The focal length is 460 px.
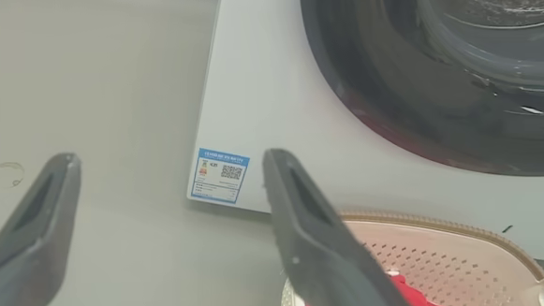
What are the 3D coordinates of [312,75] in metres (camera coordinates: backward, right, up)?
(-0.498, 0.041, 0.082)

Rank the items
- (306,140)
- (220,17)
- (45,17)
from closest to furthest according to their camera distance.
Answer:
(220,17)
(306,140)
(45,17)

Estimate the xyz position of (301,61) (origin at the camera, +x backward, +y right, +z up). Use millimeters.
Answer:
(-484, 30, 95)

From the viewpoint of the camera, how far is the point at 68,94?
31.49 inches

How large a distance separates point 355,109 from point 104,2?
792 mm

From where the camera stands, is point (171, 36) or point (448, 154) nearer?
point (448, 154)

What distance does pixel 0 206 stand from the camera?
2.020 feet

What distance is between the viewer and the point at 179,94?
0.869 m

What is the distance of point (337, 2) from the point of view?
1.345 feet

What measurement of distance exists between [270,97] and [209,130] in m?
0.092

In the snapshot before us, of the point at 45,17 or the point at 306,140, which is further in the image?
the point at 45,17

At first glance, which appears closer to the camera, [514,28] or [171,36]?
[514,28]

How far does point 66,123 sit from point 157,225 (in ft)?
0.863

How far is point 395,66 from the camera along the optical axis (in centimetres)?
45.6

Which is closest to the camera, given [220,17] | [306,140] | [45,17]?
[220,17]

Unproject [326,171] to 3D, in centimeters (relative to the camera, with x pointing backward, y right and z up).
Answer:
(-61.1, 6.7, -2.4)

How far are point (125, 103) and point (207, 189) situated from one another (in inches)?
11.09

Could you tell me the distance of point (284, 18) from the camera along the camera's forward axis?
0.448m

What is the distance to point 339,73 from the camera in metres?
0.462

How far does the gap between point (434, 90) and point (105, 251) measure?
45.6 cm

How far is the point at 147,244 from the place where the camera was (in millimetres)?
637

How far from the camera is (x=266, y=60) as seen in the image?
48.6 cm

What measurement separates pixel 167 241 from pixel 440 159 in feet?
1.209
